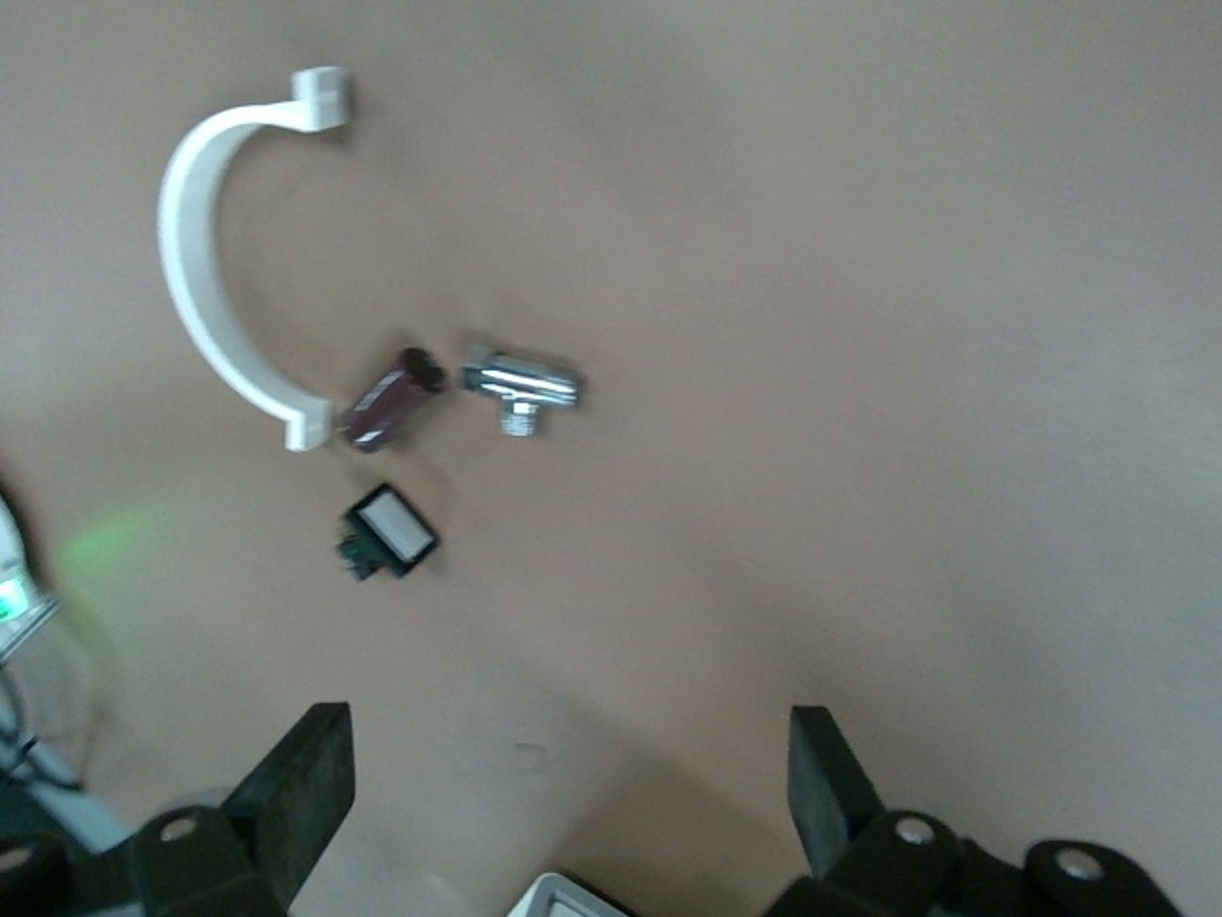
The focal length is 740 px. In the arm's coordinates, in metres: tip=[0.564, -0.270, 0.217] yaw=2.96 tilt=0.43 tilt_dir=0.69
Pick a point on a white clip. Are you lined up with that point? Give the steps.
White clip: pixel (197, 167)
Spot straight below the gripper: (723, 416)
Offset right in the picture ≈ -0.270 m
Offset up in the picture ≈ 0.117 m
Picture right, in the arm's axes = (cos(yaw), sin(yaw)) = (cos(2.96), sin(2.96)) = (-0.984, 0.181)
Picture up, in the arm's axes = (-sin(yaw), cos(yaw)) = (-0.181, -0.984)
Move = offset right * picture right + offset up * picture up = -0.270 * (-0.984, 0.181) + 0.117 * (-0.181, -0.984) = (0.245, -0.164) m
Target = tip + move = (0.564, -0.270) + (0.245, -0.164) = (0.809, -0.434) m
Distance to move = sqrt(0.245^2 + (-0.164)^2) = 0.295 m
Lined up (within 0.02 m)? 0.295 >= 0.02, so no
